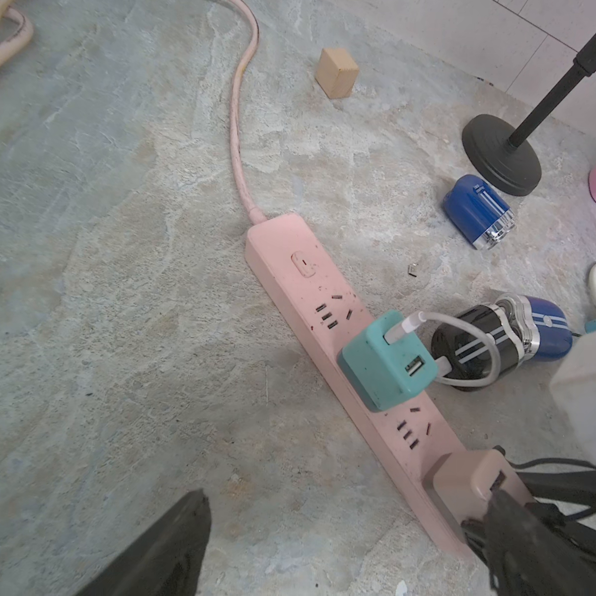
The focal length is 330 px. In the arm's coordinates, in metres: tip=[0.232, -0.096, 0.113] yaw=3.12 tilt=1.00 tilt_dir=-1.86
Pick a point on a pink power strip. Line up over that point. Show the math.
Pink power strip: at (409, 435)
Where the gripper would land: (274, 501)
Offset right in the picture ≈ 0.080 m
Offset up in the picture ≈ 0.034 m
Picture right, in the arm's axes = (cos(yaw), sin(yaw)) = (cos(3.12), sin(3.12)) = (-1.000, 0.022)
Picture up, in the arm's axes = (-sin(yaw), cos(yaw)) = (-0.022, -1.000)
Move = offset right * picture right + offset up * picture up = 0.080 * (-1.000, 0.022) + 0.034 * (-0.022, -1.000) = (-0.081, -0.032) m
Goal = tip + move = (0.232, -0.096) + (-0.081, -0.032) = (0.151, -0.128) m
Distance to move = sqrt((-0.081)^2 + (-0.032)^2) = 0.087 m
Lined up before the move (within 0.02 m)? 0.087 >= 0.02, so no
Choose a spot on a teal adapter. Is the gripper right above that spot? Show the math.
Teal adapter: at (389, 371)
Where the gripper would land: (274, 501)
Offset right in the picture ≈ 0.050 m
Offset up in the picture ≈ 0.060 m
Picture right, in the arm's axes = (cos(yaw), sin(yaw)) = (cos(3.12), sin(3.12)) = (-1.000, 0.022)
Picture up, in the arm's axes = (-sin(yaw), cos(yaw)) = (-0.022, -1.000)
Move = offset right * picture right + offset up * picture up = 0.050 * (-1.000, 0.022) + 0.060 * (-0.022, -1.000) = (-0.051, -0.059) m
Goal = tip + move = (0.232, -0.096) + (-0.051, -0.059) = (0.181, -0.155) m
Distance to move = sqrt((-0.051)^2 + (-0.059)^2) = 0.078 m
Lined up (within 0.02 m)? 0.078 >= 0.02, so no
